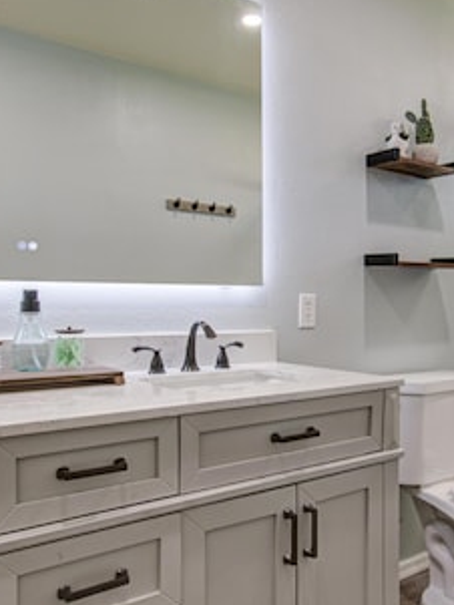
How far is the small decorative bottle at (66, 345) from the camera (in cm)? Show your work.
Opposite edges: (68, 326), (68, 369)
True size: about 11.1 cm
Size in the image = 369 - 326 = 43 px
Focal length: about 600 px
Distance = focal length * true size / size in the image = 600 * 11.1 / 43 = 154.9 cm
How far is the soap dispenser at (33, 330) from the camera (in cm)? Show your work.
Opposite edges: (30, 288), (30, 372)
True size: about 21.1 cm
Size in the image = 372 - 288 = 84 px
Distance = focal length * true size / size in the image = 600 * 21.1 / 84 = 150.7 cm
